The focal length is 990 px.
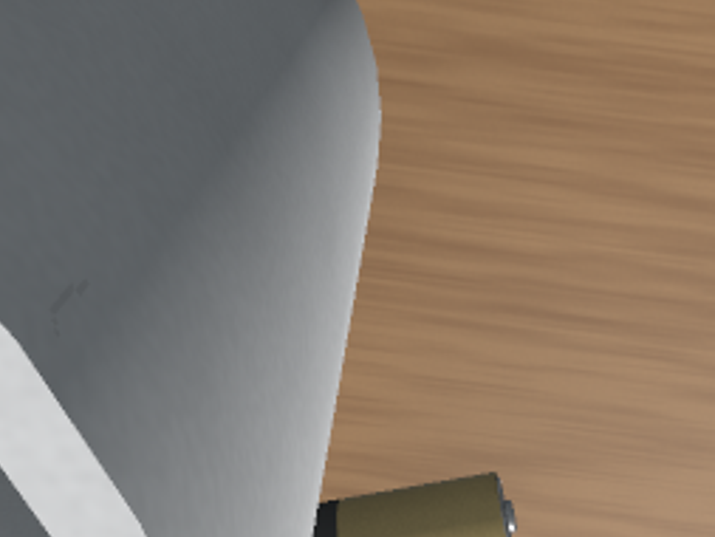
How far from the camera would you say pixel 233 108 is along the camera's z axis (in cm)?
6.0

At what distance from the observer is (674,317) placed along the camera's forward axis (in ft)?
0.483

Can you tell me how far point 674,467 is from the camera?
0.158m

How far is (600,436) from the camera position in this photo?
156mm

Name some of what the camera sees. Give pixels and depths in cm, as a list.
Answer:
- battery (411,535): 15.0 cm

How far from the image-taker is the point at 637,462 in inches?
6.21
